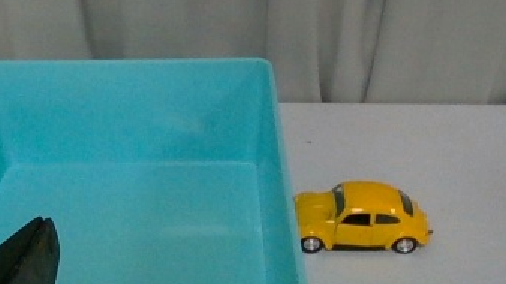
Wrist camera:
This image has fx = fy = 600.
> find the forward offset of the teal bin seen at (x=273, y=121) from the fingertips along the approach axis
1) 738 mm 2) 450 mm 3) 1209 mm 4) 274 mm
4)
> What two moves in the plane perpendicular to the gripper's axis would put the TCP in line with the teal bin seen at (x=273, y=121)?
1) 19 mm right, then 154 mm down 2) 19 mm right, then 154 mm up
1)
